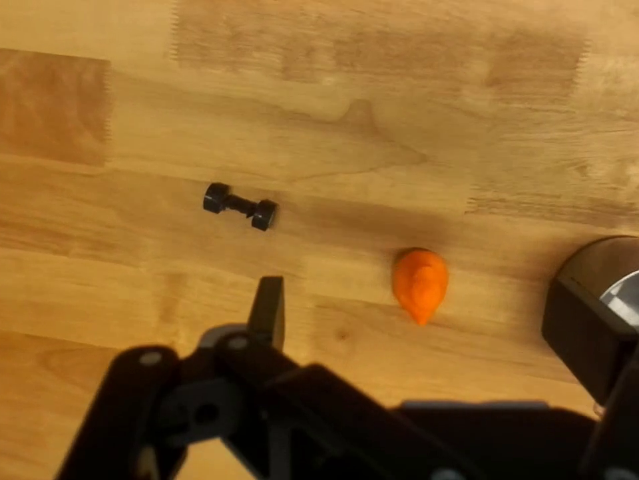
Tell which is farther away: the pot at pixel <614, 256> or the surface at <143, 244>.
Answer: surface at <143, 244>
How much is the distance from the duck at pixel <421, 286> to the surface at <143, 244>? Answer in cm. A rough figure will do. Leave out the unit.
Answer: 22
Could you work out the distance between the surface at <322, 403> and the pot at pixel <614, 256>? Answer in cm. A rough figure will do. Leave out the unit.
Answer: 30
